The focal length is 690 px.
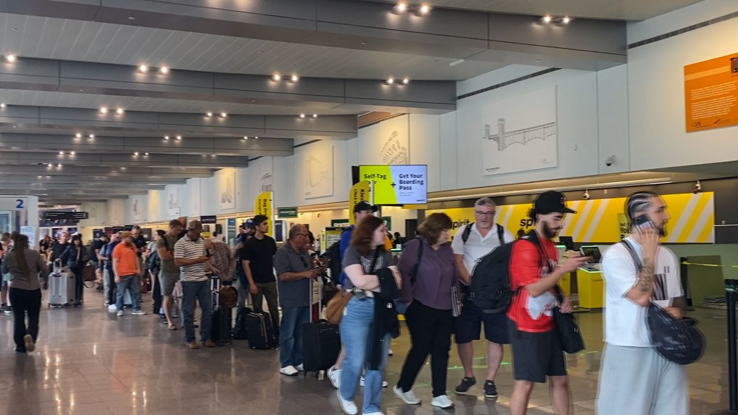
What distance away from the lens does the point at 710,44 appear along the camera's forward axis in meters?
8.86

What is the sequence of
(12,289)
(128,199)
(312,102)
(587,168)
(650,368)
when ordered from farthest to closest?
(128,199) > (312,102) > (587,168) > (12,289) > (650,368)

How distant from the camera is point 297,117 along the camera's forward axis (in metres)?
16.9

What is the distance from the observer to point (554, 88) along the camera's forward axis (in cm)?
1138

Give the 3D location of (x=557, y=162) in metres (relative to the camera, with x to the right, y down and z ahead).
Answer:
(3.14, -0.75, 11.40)

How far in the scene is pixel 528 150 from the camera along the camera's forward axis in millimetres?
11938

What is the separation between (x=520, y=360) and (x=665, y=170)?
689cm

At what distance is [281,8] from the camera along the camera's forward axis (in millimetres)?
8008

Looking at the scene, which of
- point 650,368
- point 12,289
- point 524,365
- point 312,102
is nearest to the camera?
point 650,368

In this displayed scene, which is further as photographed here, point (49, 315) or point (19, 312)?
point (49, 315)

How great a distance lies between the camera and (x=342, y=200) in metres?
18.6

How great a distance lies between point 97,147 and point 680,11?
1552 cm

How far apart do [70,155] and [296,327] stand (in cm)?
1813

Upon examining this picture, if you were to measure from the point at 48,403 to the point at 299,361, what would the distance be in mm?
2412

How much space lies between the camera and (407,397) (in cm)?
575

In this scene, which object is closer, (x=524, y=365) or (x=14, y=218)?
(x=524, y=365)

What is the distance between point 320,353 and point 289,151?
50.6ft

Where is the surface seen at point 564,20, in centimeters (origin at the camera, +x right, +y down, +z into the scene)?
(270, -258, 946)

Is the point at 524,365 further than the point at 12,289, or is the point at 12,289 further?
the point at 12,289

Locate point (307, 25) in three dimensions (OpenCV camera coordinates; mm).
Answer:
(-733, -2173, 8195)

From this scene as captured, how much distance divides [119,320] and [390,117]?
7.41 m

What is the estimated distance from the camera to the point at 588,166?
35.6ft

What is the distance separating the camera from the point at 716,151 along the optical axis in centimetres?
891
